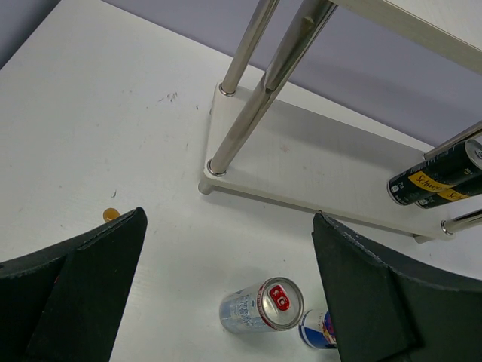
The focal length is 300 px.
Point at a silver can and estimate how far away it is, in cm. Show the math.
Location: (269, 305)
Endpoints: (256, 284), (266, 331)
Apparent size = sqrt((266 - 256)**2 + (331 - 284)**2) = 48 px
True size ~ 4.8 cm
Distance = focal length * true size / apparent size = 300 * 4.8 / 48 = 30.0 cm
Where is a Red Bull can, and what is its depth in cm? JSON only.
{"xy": [315, 328], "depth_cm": 39.8}
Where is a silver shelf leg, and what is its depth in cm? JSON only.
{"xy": [313, 14], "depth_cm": 21.7}
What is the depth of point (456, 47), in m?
0.220
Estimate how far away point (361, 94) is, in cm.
68.2
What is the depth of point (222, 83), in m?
0.490
